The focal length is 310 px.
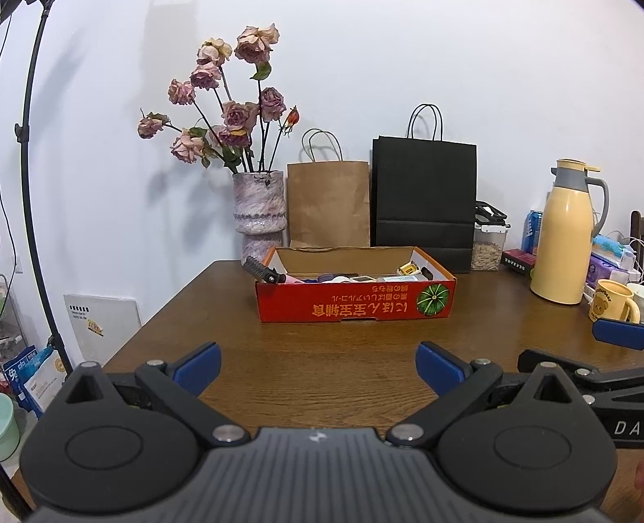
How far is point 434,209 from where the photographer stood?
68.0cm

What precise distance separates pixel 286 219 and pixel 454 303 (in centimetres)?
43.6

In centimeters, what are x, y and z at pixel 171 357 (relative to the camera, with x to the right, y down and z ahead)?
(-21.0, 13.3, 37.5)

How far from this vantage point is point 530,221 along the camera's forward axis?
755mm

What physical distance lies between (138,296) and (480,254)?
106.1cm

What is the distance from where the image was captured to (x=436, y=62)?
667mm

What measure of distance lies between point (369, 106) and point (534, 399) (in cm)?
79.2

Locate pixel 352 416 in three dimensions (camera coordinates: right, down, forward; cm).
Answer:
(3.2, 15.9, 28.4)

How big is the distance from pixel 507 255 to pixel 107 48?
143.2 cm

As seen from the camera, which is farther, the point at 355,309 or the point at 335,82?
the point at 335,82

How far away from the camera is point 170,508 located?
0.107 feet

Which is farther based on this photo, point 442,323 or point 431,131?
point 431,131

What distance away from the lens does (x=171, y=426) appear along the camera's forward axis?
55 millimetres

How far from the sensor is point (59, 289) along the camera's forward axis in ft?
2.995

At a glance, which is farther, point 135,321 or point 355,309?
point 135,321

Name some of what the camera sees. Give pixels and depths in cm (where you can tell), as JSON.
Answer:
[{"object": "shallow red cardboard box", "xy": [354, 305], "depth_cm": 47.3}, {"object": "yellow mug", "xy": [612, 303]}, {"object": "black paper bag", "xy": [423, 204], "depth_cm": 68.0}, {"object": "brown paper bag", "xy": [328, 204], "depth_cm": 73.4}, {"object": "small yellow-and-white box", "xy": [409, 269]}, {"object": "brown wooden table", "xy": [321, 364], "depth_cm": 37.3}]

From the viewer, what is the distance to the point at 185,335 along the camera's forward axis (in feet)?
1.417

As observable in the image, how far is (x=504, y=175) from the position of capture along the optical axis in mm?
751
